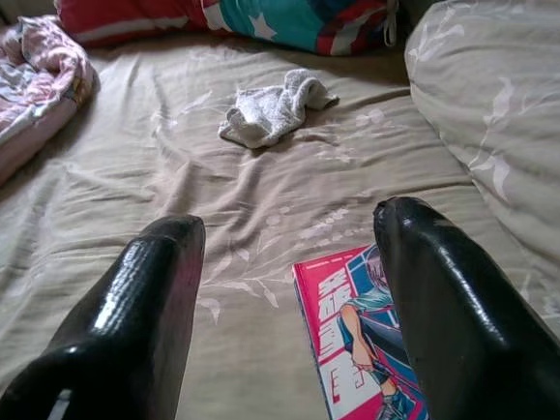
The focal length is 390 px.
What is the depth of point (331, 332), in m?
0.335
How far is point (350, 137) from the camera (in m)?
0.548
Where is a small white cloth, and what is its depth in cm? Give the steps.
Location: (274, 108)
Opposite edges: (223, 138), (314, 77)
Size in the image = √((314 − 223)² + (138 − 77)²) = 110 px
True size ≈ 17.0 cm
Depth = focal length × true size ÷ size in the image = 390 × 17.0 ÷ 110 = 60.3 cm
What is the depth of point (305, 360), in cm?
32.8
